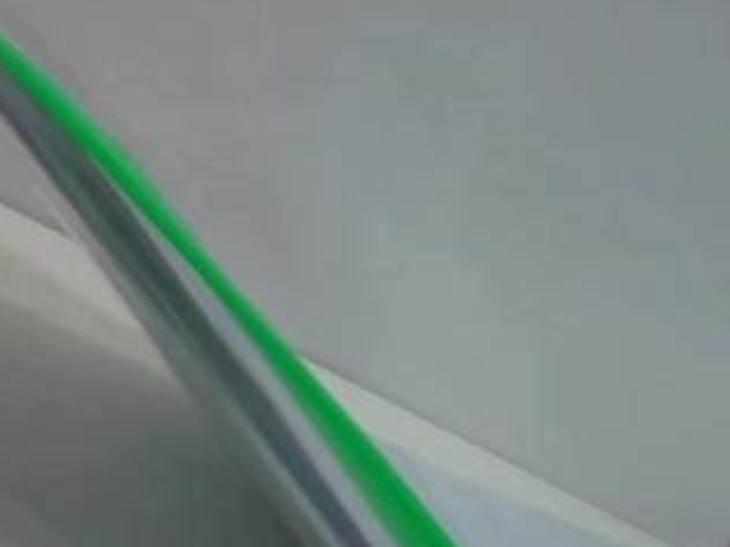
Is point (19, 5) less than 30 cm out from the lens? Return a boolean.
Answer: False
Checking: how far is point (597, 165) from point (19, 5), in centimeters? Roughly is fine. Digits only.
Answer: 23
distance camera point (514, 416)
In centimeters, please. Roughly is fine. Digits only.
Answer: 46
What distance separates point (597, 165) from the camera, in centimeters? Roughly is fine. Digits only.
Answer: 43
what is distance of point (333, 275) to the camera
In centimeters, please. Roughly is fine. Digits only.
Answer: 48
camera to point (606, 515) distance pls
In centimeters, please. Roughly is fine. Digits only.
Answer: 44
